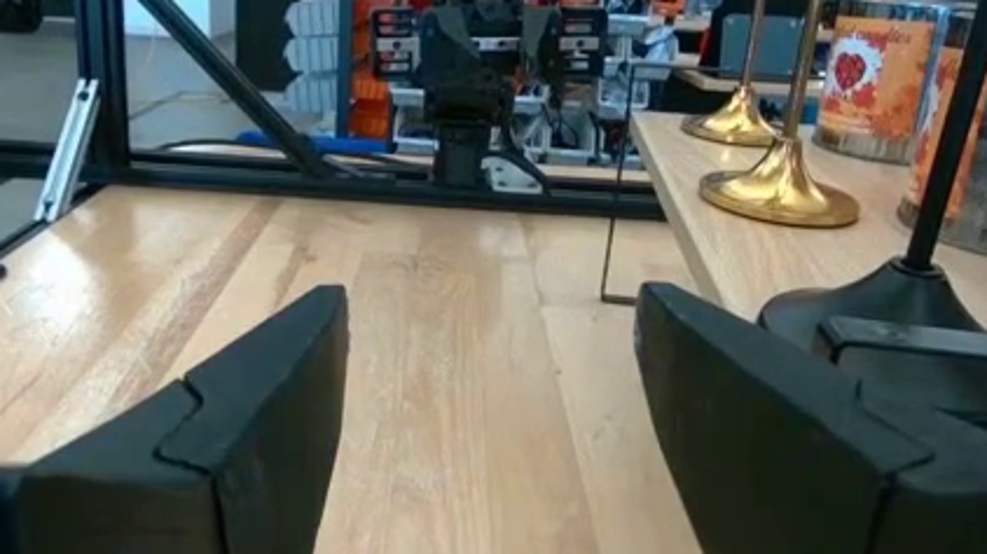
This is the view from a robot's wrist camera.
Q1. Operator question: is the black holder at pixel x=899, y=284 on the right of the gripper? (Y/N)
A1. Y

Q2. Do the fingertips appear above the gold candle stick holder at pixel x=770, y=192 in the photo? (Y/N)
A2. N

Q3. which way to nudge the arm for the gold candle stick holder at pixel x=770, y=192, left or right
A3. right

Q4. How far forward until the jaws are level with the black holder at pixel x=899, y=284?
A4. about 8.2 cm

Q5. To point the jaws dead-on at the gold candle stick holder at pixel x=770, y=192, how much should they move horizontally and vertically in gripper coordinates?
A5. 14.1 cm right, 6.2 cm down

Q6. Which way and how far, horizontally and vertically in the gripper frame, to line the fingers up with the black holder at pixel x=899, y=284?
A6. 11.6 cm right, 3.8 cm down

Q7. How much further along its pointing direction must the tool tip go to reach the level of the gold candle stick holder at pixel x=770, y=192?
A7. about 21.0 cm

